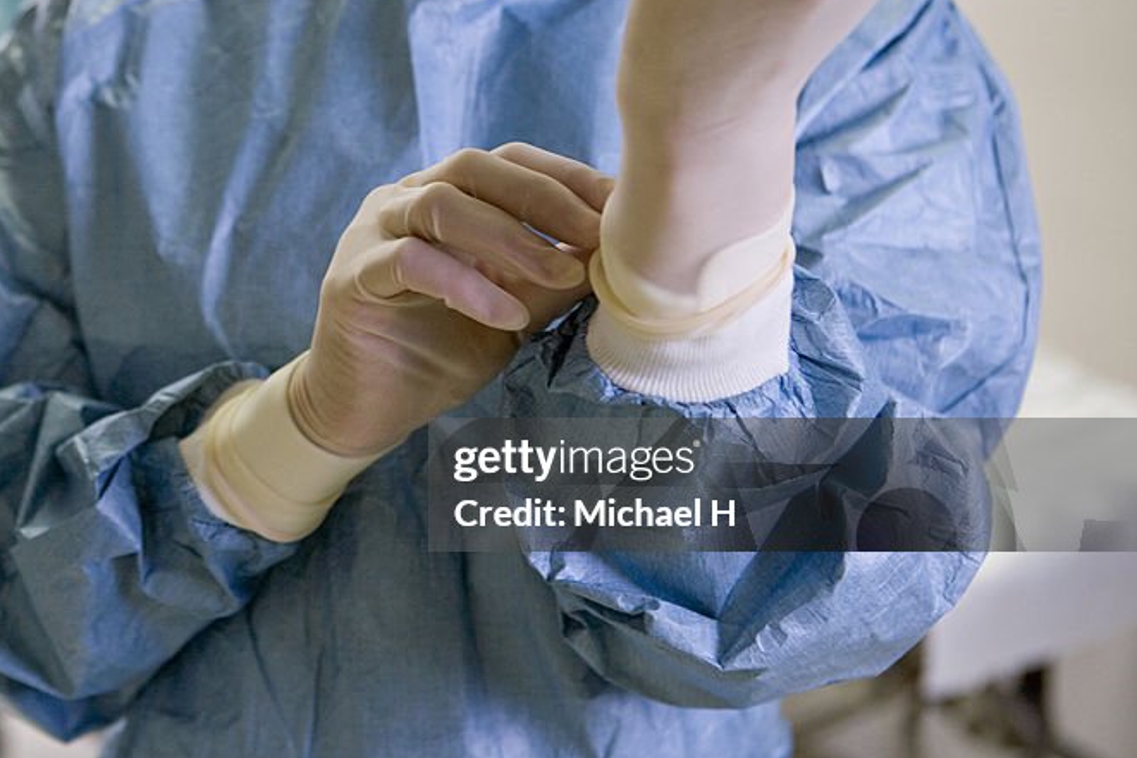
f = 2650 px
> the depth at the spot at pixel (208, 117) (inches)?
58 in.
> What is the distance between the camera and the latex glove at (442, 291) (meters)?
1.22 m.
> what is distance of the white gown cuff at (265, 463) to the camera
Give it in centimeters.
134 cm.
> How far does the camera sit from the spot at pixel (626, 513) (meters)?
1.26 m.
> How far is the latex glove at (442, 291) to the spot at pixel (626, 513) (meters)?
0.14 m.
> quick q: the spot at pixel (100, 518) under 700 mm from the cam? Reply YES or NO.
NO.
